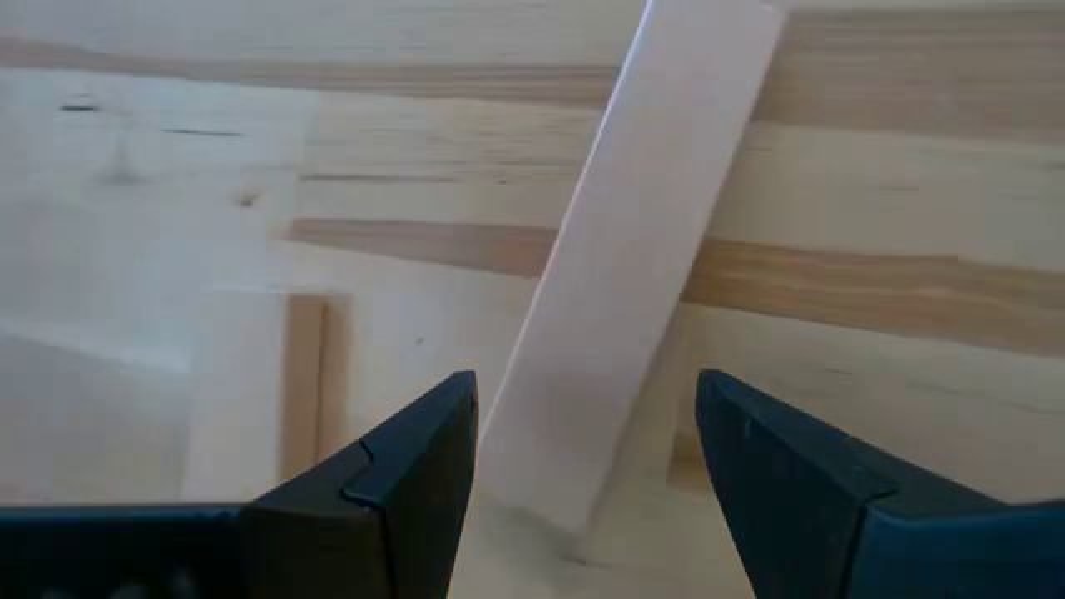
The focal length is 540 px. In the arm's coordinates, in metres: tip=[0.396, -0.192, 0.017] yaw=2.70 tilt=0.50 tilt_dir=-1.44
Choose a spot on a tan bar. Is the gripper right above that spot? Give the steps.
Tan bar: pixel (633, 250)
Where the gripper would land: (603, 386)
Offset right in the picture ~ 0.006 m
Offset up in the picture ~ 0.031 m
Picture right, in the arm's axes = (cos(yaw), sin(yaw)) = (cos(2.70), sin(2.70)) = (-0.904, 0.427)
Picture up, in the arm's axes = (-sin(yaw), cos(yaw)) = (-0.427, -0.904)
Move = offset right * picture right + offset up * picture up = 0.006 * (-0.904, 0.427) + 0.031 * (-0.427, -0.904) = (-0.019, -0.025) m
New position = tip + move = (0.396, -0.192) + (-0.019, -0.025) = (0.377, -0.217) m
Length of the move = sqrt((-0.019)**2 + (-0.025)**2) = 0.031 m
Lined up (within 0.02 m)? 0.031 >= 0.02, so no
